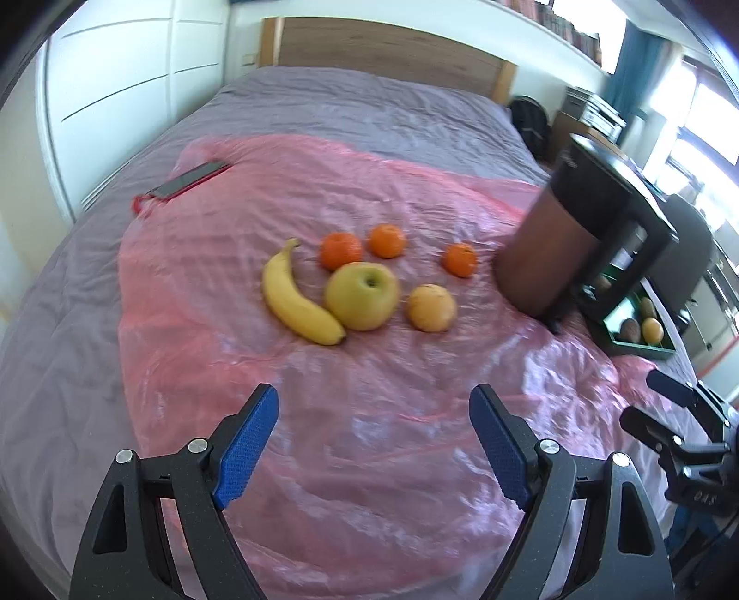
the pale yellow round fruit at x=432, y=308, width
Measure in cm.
Approx. 6 cm.
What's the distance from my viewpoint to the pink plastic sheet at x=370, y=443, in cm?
Approx. 20 cm.
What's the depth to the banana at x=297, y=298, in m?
Approx. 0.26 m.
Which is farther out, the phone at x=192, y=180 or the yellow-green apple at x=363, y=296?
The phone.
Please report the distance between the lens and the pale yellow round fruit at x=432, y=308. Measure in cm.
Approx. 28 cm.
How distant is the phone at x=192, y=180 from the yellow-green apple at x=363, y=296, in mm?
Approx. 419 mm.
